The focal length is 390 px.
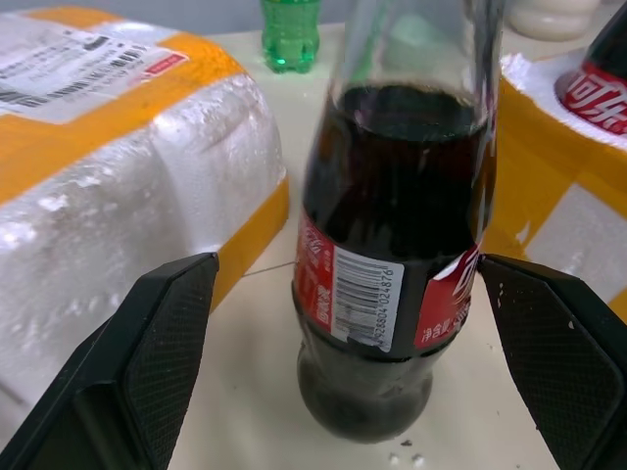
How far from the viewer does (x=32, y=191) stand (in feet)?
0.394

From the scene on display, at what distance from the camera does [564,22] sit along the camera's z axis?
1.596ft

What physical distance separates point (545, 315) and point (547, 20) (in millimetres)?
570

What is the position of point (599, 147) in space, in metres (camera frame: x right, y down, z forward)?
(0.106, -0.033, 0.142)

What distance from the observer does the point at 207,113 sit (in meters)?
0.170

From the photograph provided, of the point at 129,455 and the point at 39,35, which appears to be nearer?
the point at 129,455

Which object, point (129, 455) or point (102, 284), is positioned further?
point (102, 284)

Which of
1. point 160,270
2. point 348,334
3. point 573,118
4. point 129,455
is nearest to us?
point 129,455

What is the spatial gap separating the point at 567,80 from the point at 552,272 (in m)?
0.124

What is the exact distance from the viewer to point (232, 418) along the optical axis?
17.0 cm

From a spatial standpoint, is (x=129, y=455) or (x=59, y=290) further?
(x=59, y=290)

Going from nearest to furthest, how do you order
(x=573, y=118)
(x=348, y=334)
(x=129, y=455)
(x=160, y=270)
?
1. (x=129, y=455)
2. (x=160, y=270)
3. (x=348, y=334)
4. (x=573, y=118)

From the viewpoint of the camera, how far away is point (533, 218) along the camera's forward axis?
174mm

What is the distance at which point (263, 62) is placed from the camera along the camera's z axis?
0.437 m

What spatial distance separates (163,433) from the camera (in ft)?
0.224

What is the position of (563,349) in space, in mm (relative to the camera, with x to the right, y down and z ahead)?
(45, 20, 69)

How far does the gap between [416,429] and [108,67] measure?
0.218 meters

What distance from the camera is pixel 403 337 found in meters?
0.108

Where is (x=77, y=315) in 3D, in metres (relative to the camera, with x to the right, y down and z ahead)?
(-0.079, 0.027, 0.130)

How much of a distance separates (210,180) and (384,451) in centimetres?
14.0

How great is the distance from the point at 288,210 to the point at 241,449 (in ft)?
0.477

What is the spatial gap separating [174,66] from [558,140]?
17.3cm

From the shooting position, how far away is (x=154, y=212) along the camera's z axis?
0.485 feet
